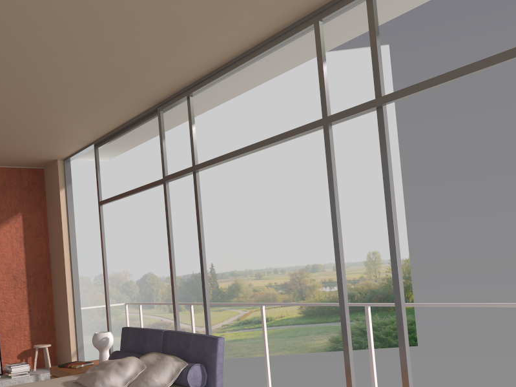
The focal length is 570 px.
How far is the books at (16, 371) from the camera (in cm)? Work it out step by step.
Edges: (7, 372), (30, 370)
Physical size ≈ 30.8 cm
Size in the image = √((30 − 7)² + (372 − 370)²) = 23 px
Depth = focal length × physical size ÷ size in the image = 570 × 30.8 ÷ 23 = 763.3 cm
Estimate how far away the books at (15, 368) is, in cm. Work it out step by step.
Edges: (4, 369), (29, 366)
Physical size ≈ 33.9 cm
Size in the image = √((29 − 4)² + (369 − 366)²) = 25 px
Depth = focal length × physical size ÷ size in the image = 570 × 33.9 ÷ 25 = 772.9 cm
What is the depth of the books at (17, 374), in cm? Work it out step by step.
Edges: (6, 375), (29, 372)
Physical size ≈ 31.0 cm
Size in the image = √((29 − 6)² + (375 − 372)²) = 23 px
Depth = focal length × physical size ÷ size in the image = 570 × 31.0 ÷ 23 = 768.3 cm
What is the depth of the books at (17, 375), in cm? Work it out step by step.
Edges: (8, 376), (30, 374)
Physical size ≈ 29.9 cm
Size in the image = √((30 − 8)² + (376 − 374)²) = 22 px
Depth = focal length × physical size ÷ size in the image = 570 × 29.9 ÷ 22 = 774.7 cm
